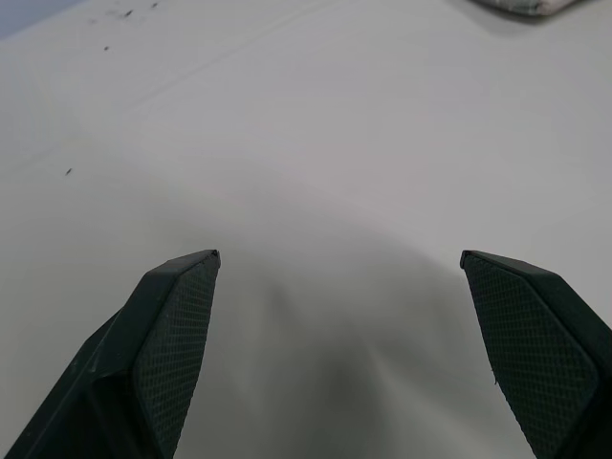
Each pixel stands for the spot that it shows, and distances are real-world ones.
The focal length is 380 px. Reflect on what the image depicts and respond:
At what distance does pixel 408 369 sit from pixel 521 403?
3.4cm

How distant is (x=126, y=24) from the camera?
376 millimetres

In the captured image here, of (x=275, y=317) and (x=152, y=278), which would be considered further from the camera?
(x=275, y=317)

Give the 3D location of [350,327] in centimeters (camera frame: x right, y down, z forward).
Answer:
(1.4, 2.9, 11.7)

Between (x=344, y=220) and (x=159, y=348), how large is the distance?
9.3cm

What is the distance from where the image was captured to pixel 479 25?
0.22m

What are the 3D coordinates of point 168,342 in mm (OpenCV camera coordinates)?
(-25, 20, 68)

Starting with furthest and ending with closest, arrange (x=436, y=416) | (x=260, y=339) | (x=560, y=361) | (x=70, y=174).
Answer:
(x=70, y=174) → (x=260, y=339) → (x=436, y=416) → (x=560, y=361)

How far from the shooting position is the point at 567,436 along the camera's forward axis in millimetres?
61

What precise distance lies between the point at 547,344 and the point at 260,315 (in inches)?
3.27

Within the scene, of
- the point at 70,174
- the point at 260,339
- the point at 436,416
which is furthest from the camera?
the point at 70,174

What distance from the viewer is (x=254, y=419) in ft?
0.33

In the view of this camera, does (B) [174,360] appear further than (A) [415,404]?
No

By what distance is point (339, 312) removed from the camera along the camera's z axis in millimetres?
121

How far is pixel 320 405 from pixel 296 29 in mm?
257

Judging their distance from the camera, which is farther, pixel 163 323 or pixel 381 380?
pixel 381 380

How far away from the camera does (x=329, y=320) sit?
0.391 ft

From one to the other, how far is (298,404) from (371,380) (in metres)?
0.02

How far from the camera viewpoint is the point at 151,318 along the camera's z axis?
0.06m

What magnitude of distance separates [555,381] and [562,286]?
18mm

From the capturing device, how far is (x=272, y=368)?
112 mm

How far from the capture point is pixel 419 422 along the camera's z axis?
9.3cm

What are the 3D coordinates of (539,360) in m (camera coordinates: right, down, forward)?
(0.042, 0.023, 0.067)
